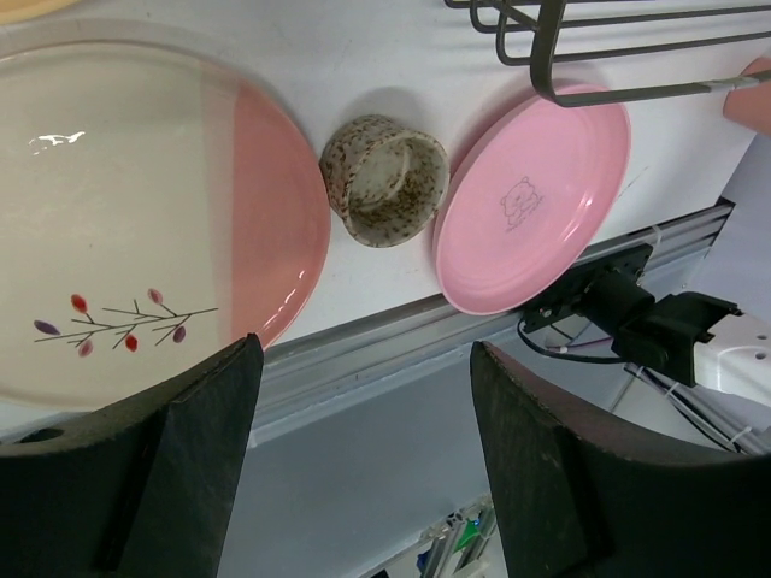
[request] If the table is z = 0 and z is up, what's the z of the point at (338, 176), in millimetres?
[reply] 24 mm
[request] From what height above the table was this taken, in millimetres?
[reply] 240 mm
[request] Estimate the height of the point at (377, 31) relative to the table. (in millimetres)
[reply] 0 mm
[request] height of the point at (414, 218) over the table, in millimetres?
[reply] 30 mm
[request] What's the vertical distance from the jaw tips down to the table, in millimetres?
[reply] 151 mm
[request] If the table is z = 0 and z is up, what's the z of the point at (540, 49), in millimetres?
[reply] 107 mm
